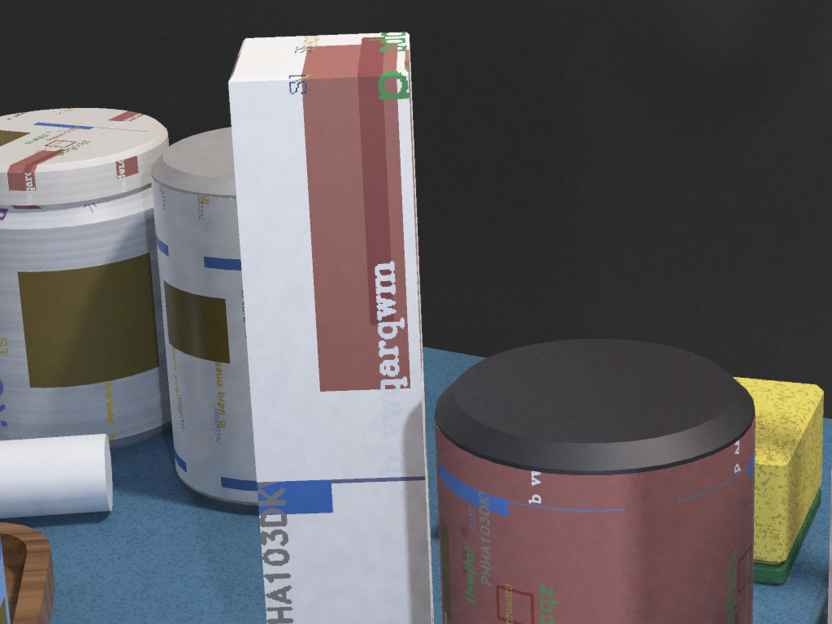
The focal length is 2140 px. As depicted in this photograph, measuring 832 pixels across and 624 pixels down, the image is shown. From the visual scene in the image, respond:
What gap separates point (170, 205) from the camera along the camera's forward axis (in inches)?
25.86

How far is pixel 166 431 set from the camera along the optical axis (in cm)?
74.7

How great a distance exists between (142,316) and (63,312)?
1.09 inches

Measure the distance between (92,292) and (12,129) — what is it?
0.073 metres

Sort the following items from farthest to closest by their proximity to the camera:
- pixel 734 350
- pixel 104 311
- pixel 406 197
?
pixel 734 350 → pixel 104 311 → pixel 406 197

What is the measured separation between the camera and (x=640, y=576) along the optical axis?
0.421 metres

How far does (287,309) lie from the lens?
1.588ft

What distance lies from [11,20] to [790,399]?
0.540m

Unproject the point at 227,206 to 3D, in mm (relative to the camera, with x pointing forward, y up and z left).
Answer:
(644, 32, 57)

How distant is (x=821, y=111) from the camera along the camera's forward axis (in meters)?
0.845

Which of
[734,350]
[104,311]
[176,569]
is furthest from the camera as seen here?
[734,350]

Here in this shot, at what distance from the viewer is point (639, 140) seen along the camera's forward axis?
89.1cm

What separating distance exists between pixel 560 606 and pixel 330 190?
4.33 inches

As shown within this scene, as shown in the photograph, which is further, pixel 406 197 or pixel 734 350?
pixel 734 350

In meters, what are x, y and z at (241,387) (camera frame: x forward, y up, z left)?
(0.663, -0.023, 0.054)

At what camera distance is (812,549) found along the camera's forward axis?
640 mm

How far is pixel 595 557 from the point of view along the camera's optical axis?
419 mm

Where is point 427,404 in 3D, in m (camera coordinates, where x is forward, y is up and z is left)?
(0.761, -0.033, -0.004)

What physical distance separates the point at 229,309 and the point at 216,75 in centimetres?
36.1

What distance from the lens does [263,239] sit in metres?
0.479

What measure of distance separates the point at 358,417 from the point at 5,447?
0.216 m

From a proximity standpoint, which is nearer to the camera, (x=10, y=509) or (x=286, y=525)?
(x=286, y=525)
